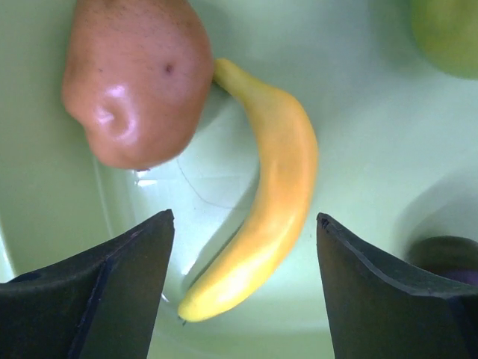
**Question:** If the jaws kept going straight ahead, would they pass within 5 cm of the lime-green tray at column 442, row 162? True or false?
**Answer:** False.

**Question:** If the jaws kept going straight ahead, would they pass within 2 cm of the small yellow banana? True or false?
**Answer:** False.

**Question:** how far ahead of the gripper tips is the lime-green tray along its axis
**Answer:** Approx. 5.7 cm.

